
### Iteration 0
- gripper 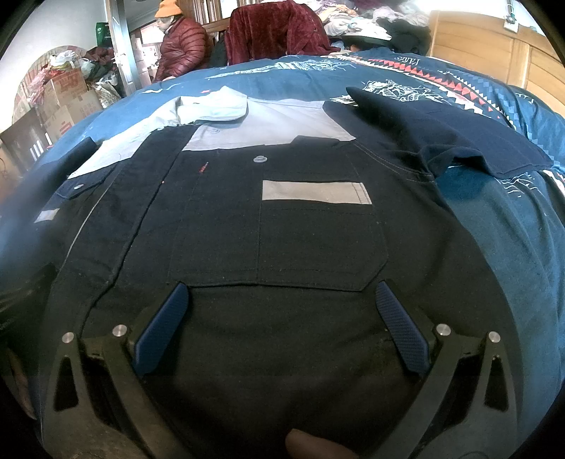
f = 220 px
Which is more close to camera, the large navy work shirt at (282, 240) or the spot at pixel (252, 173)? The large navy work shirt at (282, 240)
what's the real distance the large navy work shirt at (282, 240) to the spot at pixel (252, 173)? 6.9 cm
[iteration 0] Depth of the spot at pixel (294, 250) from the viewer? 11.4 cm

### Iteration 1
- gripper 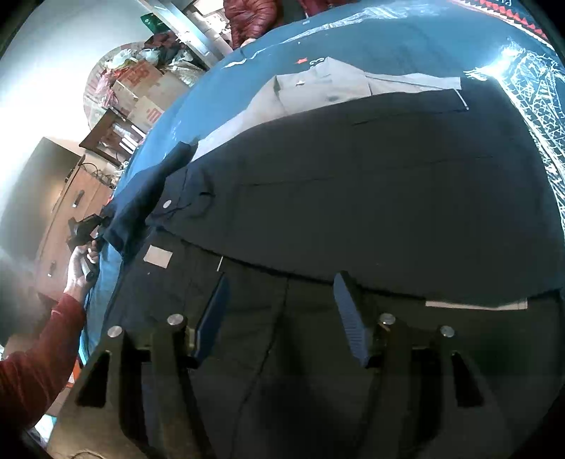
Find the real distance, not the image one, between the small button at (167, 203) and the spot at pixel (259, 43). 83.2 cm
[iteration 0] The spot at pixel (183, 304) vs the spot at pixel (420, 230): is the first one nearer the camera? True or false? True
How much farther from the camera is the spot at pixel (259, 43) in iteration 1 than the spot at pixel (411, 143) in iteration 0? 51.6 cm

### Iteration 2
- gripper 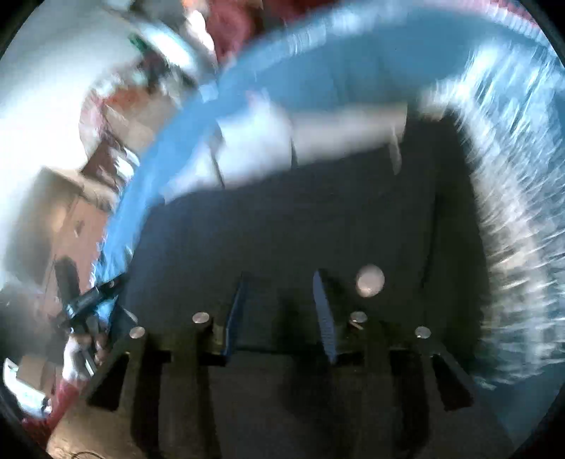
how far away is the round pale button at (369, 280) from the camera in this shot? 11.3 cm
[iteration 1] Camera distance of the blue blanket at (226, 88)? 46.4 cm
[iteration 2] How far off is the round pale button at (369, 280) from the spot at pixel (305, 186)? 9.5 cm
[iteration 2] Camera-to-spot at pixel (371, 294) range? 10.8 cm
